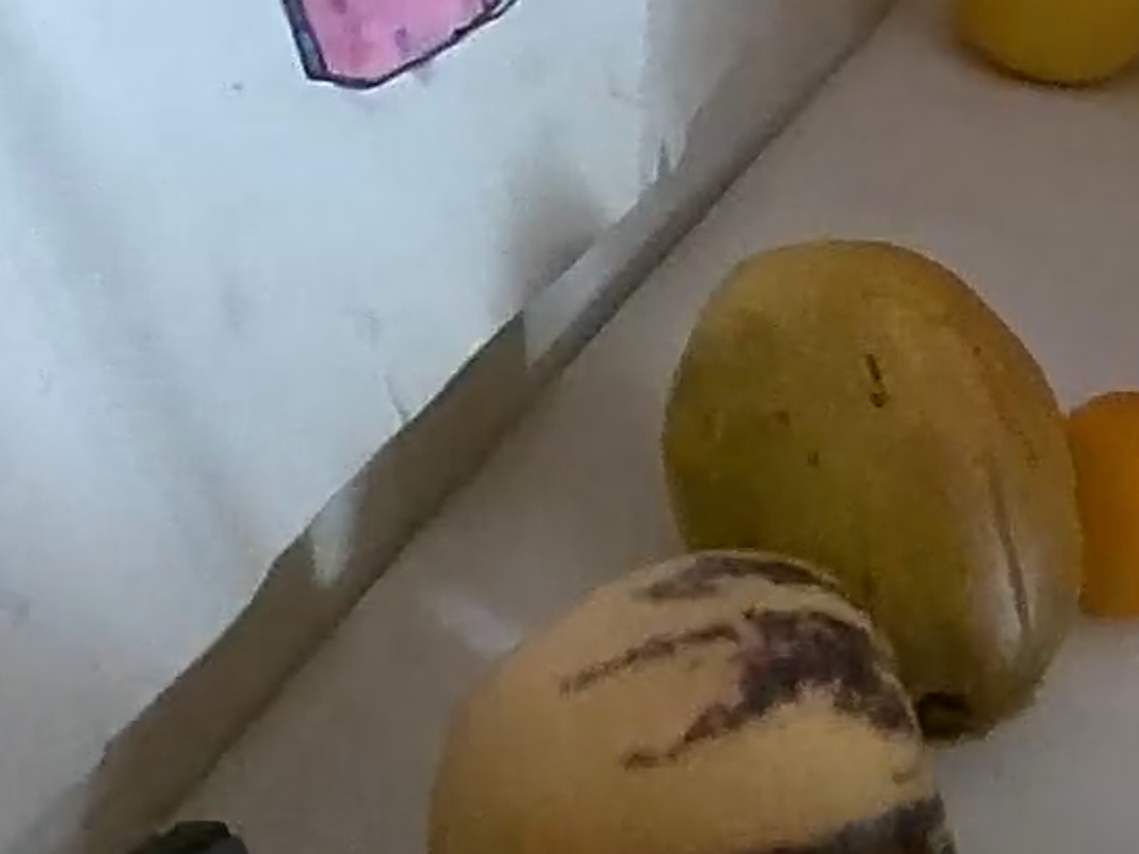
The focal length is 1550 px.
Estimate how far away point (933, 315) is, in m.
0.193
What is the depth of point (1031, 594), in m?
0.189
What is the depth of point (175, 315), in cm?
14.7
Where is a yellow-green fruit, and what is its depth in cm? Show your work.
Pixel: (856, 417)
Edges: (703, 315), (1075, 607)
Apparent size = √((1075 - 703)² + (607 - 315)²) = 473 px
Actual size ≈ 6.1 cm
Depth = focal length × actual size / apparent size = 1550 × 6.1 / 473 = 20.0 cm
